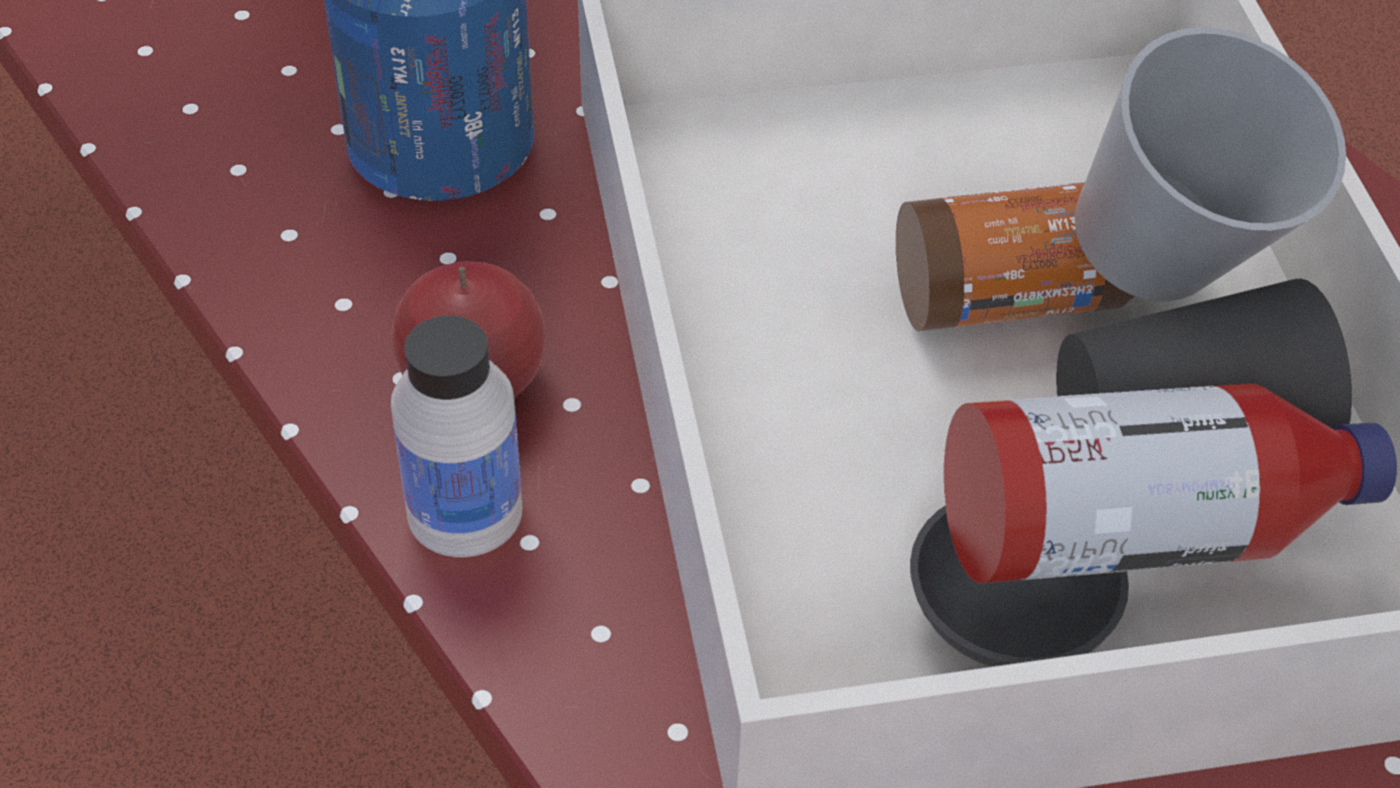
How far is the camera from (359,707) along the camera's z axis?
4.969ft

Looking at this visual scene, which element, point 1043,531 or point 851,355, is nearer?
point 1043,531

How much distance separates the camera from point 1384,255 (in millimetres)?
791

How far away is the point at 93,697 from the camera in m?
1.516

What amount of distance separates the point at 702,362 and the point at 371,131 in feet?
0.601

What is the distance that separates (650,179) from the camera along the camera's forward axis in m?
0.920

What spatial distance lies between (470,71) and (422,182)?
6.5 cm

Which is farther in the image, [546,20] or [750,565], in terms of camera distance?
[546,20]

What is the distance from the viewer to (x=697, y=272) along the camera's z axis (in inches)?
34.65

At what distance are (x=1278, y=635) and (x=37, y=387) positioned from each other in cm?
130.8

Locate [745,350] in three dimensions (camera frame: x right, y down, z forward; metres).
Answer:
(0.019, -0.019, 0.849)

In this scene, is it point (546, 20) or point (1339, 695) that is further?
point (546, 20)

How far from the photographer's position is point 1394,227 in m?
0.912

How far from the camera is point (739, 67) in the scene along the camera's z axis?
949 millimetres

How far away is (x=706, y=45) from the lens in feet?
3.071

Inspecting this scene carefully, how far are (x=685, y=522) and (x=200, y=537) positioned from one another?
97.6cm

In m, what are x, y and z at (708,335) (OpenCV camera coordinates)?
(0.004, -0.025, 0.855)
